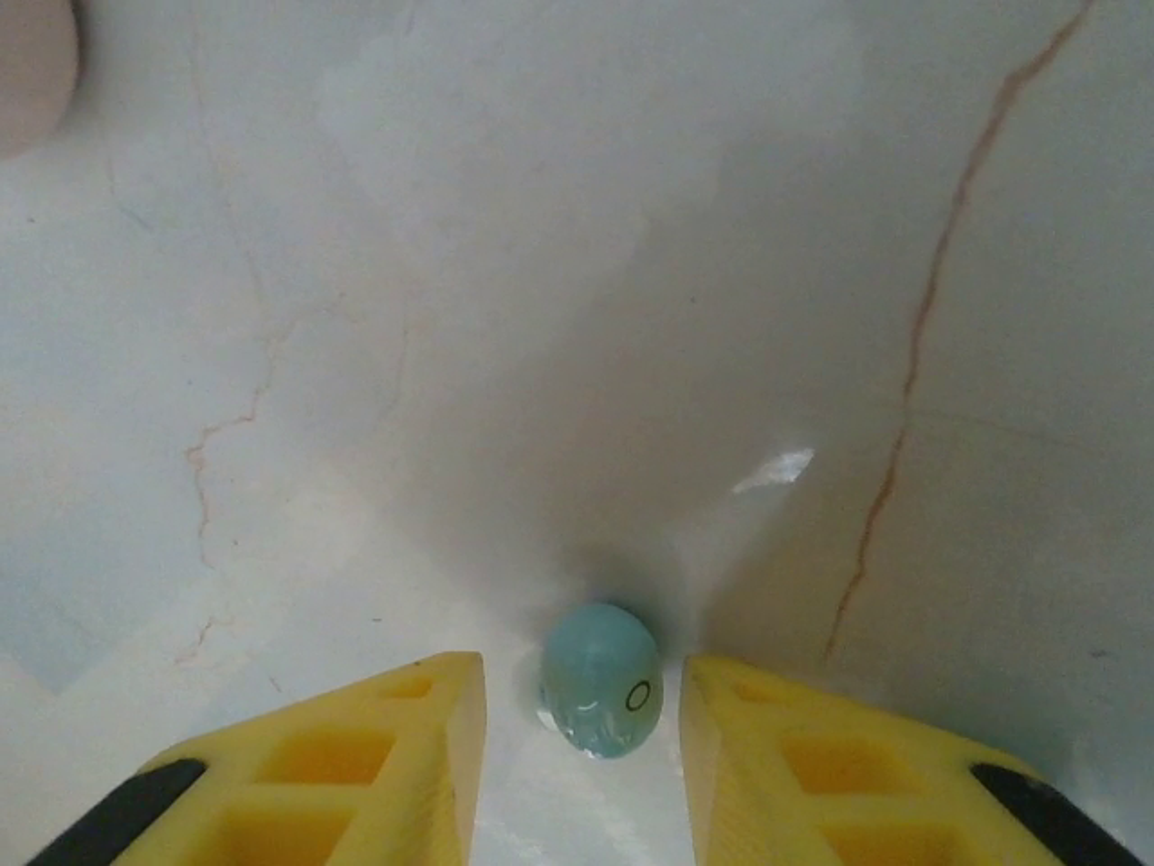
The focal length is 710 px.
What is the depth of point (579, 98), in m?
0.06
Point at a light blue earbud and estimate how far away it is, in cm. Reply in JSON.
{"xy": [603, 695], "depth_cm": 8.7}
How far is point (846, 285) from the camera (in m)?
0.06
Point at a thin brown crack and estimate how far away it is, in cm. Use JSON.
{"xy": [1023, 76], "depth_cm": 4.8}
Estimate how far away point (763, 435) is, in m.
0.07
